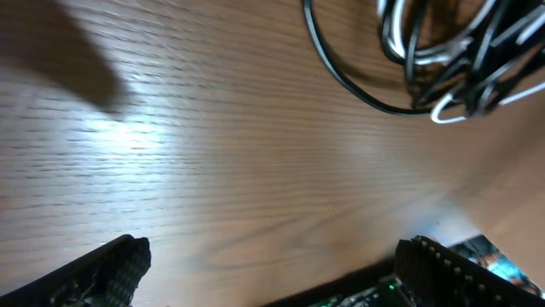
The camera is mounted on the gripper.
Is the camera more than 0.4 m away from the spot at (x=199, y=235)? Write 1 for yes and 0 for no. 0
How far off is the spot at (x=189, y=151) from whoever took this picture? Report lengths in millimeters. 131
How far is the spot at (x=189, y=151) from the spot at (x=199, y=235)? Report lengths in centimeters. 7.8
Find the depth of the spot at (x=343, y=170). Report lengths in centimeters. 20.6
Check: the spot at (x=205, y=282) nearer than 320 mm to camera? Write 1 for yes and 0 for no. 1
